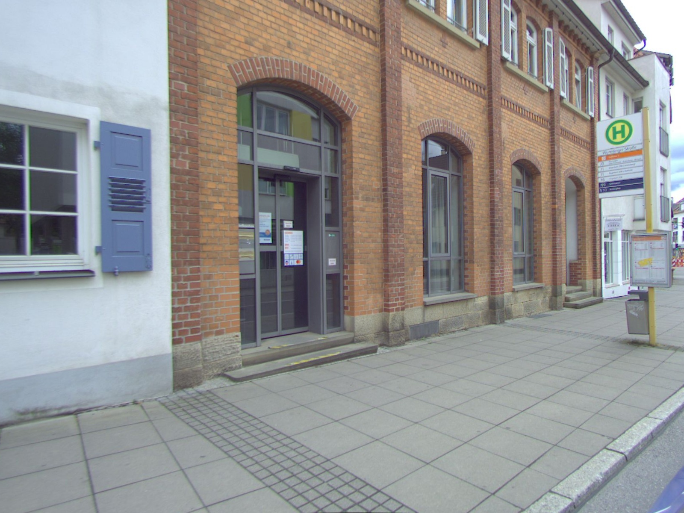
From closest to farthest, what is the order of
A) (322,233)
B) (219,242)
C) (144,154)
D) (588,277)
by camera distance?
1. (144,154)
2. (219,242)
3. (322,233)
4. (588,277)

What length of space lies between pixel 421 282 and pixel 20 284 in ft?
18.5

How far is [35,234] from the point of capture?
3859mm

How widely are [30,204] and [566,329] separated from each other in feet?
28.3

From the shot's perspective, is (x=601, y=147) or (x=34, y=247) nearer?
(x=34, y=247)

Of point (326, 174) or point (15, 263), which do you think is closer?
point (15, 263)

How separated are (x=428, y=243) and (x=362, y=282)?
2.15 meters

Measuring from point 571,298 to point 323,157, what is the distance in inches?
370

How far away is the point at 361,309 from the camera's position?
6.51 meters

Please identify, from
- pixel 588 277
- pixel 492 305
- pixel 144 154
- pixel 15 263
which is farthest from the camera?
pixel 588 277

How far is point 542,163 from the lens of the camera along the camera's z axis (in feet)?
36.2

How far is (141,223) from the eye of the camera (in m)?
4.15

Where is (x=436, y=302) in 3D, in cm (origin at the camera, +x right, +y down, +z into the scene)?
(176, 82, 779)

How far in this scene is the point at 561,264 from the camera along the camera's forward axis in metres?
11.5

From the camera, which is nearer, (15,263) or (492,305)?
(15,263)

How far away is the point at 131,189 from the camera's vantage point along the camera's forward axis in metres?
4.10

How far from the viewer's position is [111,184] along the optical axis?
4011 mm

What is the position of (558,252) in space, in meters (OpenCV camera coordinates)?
(5.95, -0.12, 11.42)

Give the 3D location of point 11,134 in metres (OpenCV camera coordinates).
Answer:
(-3.76, -1.35, 4.99)

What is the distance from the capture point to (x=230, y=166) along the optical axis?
16.6 ft

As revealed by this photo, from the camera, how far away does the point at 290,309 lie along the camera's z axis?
841 cm

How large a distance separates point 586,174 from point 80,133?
13884mm

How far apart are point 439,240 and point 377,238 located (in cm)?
260
